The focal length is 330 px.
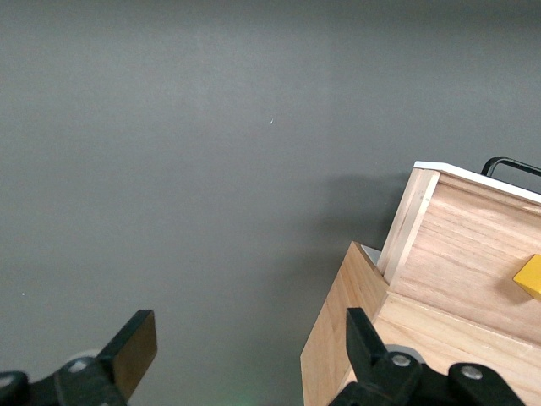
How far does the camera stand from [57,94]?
556 mm

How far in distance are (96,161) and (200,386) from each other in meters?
0.49

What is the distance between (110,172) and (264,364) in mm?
472

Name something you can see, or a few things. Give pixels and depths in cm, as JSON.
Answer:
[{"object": "block", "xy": [528, 278], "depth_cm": 45.6}, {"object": "box", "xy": [332, 336], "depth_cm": 51.3}]

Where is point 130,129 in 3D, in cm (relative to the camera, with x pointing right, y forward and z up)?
(-24.7, 56.5, 13.3)

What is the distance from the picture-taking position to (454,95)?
535 millimetres

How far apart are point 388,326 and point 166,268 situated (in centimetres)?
41.1

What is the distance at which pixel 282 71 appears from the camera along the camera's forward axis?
537mm

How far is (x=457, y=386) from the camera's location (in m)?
0.09

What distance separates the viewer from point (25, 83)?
554 millimetres

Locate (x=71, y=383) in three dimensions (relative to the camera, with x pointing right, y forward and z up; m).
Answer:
(-0.060, 0.097, -0.053)

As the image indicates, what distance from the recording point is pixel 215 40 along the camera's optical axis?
53.0 centimetres

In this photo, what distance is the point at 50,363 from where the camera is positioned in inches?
26.50

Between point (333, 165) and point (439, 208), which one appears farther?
point (333, 165)

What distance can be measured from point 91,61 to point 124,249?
333 mm

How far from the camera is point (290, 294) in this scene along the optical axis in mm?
621

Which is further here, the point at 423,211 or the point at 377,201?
the point at 377,201

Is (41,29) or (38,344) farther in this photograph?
(38,344)
